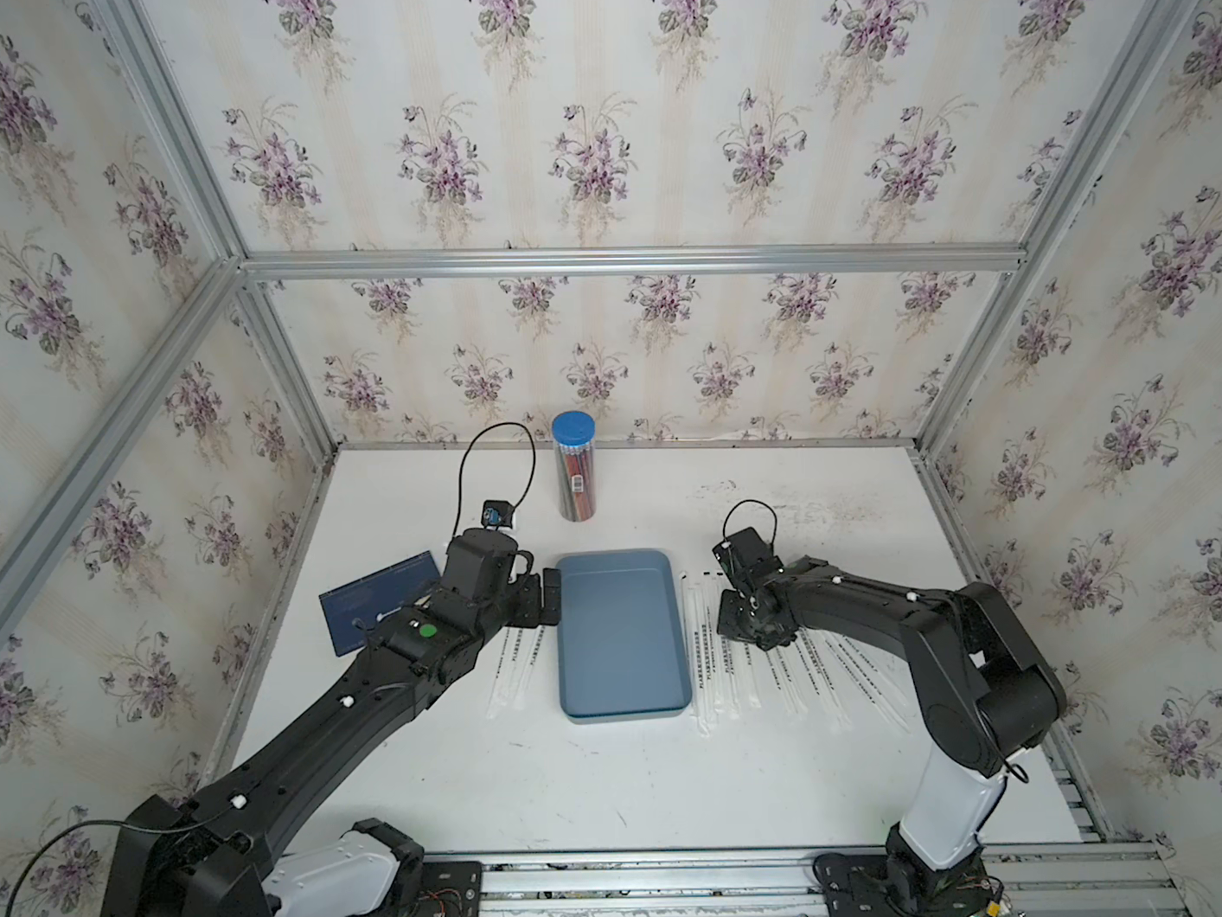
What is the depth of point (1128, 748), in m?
0.825
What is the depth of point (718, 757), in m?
0.862
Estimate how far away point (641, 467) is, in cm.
126.1
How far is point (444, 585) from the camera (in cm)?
60.9
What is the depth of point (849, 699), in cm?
90.9
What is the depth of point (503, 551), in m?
0.618
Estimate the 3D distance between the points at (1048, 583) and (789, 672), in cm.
43.1
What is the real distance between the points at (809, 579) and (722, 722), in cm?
30.6
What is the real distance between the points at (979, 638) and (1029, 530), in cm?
59.0
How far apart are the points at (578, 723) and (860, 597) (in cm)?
45.3
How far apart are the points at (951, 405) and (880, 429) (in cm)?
13.2
